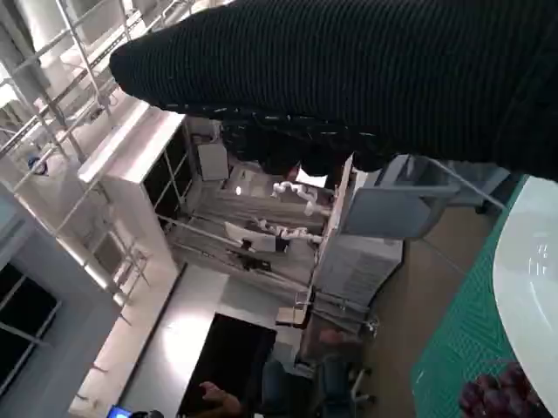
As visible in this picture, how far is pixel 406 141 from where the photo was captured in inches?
2.54

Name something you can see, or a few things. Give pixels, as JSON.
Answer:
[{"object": "grapes", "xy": [501, 396]}]

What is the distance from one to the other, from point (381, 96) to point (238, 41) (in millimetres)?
31

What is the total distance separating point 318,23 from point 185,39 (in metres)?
0.031

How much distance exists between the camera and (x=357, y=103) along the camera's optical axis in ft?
0.211

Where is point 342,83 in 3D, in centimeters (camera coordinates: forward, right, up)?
(6.4, 1.2, 2.3)

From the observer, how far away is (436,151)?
0.063 meters

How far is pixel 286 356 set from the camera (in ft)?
12.503

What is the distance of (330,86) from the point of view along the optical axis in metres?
0.065

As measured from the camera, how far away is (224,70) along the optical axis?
0.241 feet

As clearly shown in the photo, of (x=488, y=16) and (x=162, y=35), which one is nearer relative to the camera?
(x=488, y=16)

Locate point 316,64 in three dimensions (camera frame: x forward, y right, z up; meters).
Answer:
(0.065, 0.007, 0.026)

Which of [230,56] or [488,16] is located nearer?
[488,16]

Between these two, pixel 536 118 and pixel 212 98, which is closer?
pixel 536 118

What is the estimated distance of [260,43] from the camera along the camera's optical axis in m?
0.068

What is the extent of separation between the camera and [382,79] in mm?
60

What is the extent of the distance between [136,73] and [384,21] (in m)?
0.059
